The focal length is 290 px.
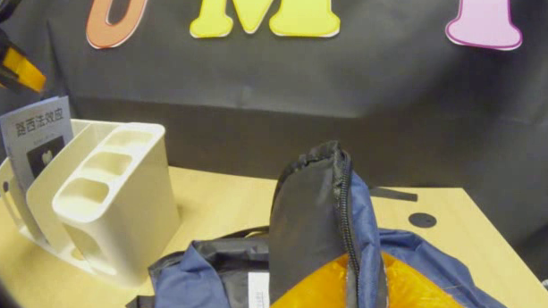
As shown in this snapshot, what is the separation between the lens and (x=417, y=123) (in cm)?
53.4

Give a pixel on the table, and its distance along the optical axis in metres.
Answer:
(226, 205), 0.581 metres

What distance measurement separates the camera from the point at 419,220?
0.497 m

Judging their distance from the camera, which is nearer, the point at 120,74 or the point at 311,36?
the point at 311,36

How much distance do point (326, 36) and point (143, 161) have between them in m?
0.421

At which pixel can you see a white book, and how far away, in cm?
(257, 295), 33.2 cm

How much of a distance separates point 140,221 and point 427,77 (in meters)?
0.565

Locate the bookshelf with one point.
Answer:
(101,205)

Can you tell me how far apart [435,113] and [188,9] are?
63.1cm

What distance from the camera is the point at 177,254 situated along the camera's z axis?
15.44 inches

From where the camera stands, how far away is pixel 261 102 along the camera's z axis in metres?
0.616

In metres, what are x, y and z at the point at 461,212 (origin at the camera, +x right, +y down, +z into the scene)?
(0.377, 0.142, 0.502)

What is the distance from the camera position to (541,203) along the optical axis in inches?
18.37

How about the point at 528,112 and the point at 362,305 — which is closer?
the point at 362,305

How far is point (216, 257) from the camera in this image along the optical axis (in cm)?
38.0

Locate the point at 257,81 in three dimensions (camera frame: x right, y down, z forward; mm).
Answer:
(-39, -172, 608)

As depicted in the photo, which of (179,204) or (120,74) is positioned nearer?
(179,204)

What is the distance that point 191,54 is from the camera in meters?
0.641

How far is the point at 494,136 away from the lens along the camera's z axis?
48.4 cm

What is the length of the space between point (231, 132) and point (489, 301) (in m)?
0.601
